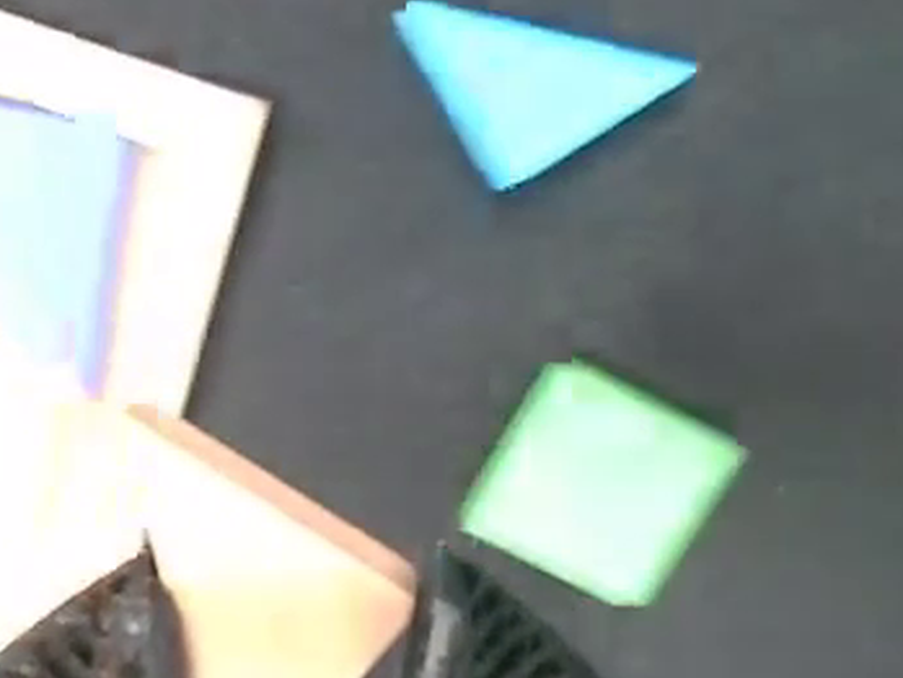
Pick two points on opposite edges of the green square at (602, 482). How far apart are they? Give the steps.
Physical size ≈ 3.7 cm
Opposite edges: (552, 575), (651, 393)
Apparent size = √((651 − 552)² + (575 − 393)²) = 207 px
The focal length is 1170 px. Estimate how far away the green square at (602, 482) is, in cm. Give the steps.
Depth = focal length × physical size / apparent size = 1170 × 3.7 / 207 = 20.9 cm
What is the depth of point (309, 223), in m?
0.207
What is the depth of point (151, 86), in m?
0.198
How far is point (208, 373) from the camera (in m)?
0.216
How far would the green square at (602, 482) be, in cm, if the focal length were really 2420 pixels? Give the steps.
Depth = focal length × physical size / apparent size = 2420 × 3.7 / 207 = 43.3 cm
